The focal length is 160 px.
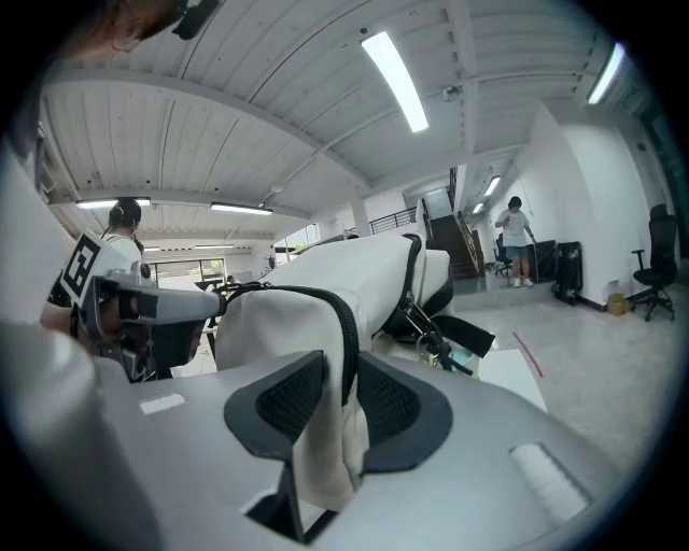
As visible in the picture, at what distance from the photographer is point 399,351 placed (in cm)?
14.6

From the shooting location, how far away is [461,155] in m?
2.067

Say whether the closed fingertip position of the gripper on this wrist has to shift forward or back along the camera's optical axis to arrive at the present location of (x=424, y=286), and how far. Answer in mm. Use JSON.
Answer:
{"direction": "forward", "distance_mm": 41}

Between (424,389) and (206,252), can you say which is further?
(206,252)

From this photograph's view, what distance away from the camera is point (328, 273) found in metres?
0.155

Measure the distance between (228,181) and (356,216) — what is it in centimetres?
252.1

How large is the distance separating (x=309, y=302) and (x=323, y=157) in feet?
8.145

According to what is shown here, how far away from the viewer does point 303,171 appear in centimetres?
243.3

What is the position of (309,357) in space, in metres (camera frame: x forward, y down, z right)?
(0.095, 0.054, -0.021)

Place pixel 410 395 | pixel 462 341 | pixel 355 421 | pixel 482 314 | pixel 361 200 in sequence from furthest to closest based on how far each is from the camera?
pixel 361 200, pixel 482 314, pixel 462 341, pixel 355 421, pixel 410 395

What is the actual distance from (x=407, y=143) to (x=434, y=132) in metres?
0.453

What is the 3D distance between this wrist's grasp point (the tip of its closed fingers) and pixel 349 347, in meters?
0.014

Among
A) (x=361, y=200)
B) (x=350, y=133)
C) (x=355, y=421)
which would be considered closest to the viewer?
(x=355, y=421)

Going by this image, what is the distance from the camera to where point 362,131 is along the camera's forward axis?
1777mm

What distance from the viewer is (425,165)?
8.106 feet

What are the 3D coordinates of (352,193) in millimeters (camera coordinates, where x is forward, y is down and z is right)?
(3339, -1755, 211)

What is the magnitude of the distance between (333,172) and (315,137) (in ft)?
2.939

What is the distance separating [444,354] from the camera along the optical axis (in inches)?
4.45

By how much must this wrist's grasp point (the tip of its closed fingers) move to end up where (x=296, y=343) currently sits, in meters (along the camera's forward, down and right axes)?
(0.014, 0.004, -0.030)

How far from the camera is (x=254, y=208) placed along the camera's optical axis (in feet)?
8.430

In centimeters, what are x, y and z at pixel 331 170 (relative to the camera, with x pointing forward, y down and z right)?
(256.6, -180.2, -20.8)

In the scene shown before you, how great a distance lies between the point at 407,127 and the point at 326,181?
1.699m

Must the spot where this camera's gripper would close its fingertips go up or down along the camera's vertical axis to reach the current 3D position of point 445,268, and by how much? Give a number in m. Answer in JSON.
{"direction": "up", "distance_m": 0.058}

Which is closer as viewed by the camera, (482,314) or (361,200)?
(482,314)

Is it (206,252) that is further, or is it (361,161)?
(206,252)

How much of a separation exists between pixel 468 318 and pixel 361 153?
3.199 metres

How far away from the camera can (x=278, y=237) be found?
452.5cm
